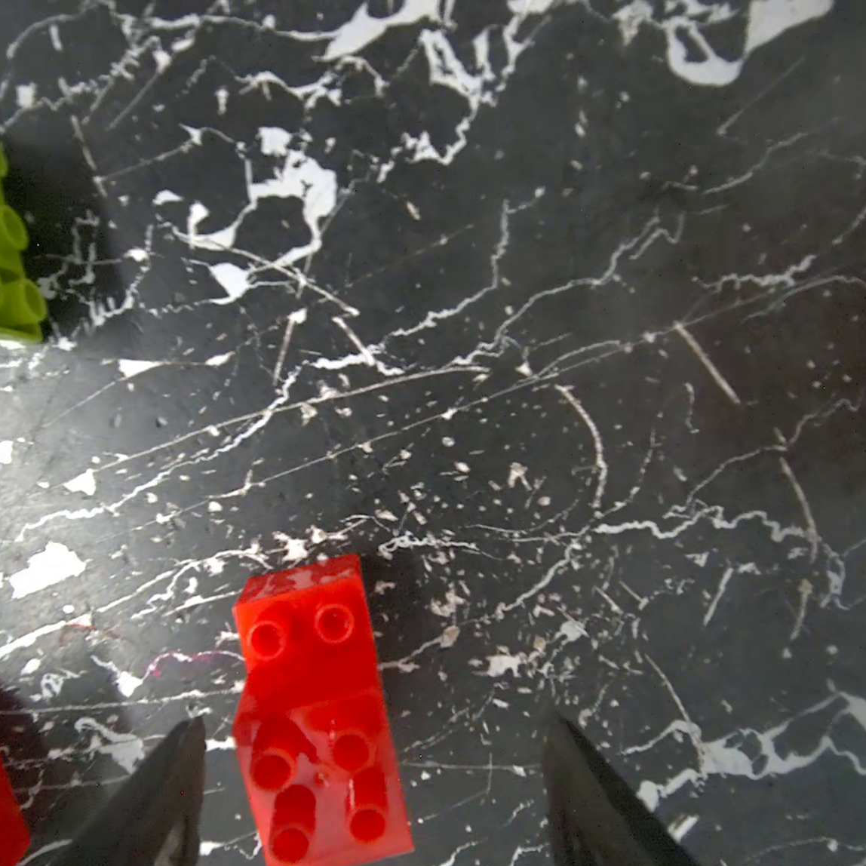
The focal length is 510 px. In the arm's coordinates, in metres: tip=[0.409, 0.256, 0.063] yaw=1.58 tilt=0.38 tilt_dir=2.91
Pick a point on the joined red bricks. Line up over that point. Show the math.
Joined red bricks: pixel (320, 720)
Spot straight below the gripper: (374, 706)
Gap right in the picture ≈ -0.011 m
Gap up in the picture ≈ -0.003 m
Picture right, in the arm's axes = (cos(yaw), sin(yaw)) = (cos(1.58), sin(1.58)) = (-0.009, 1.000)
Picture up, in the arm's axes = (-sin(yaw), cos(yaw)) = (-1.000, -0.009)
Move = gap right × picture right + gap up × picture up = -0.011 × (-0.009, 1.000) + (-0.003) × (-1.000, -0.009) = (0.003, -0.011) m
Goal = tip + move = (0.409, 0.256) + (0.003, -0.011) = (0.412, 0.245) m
Length of the move = √(0.003² + (-0.011)²) = 0.011 m
Lined up before the move (within 0.02 m)? 0.011 < 0.02, so yes
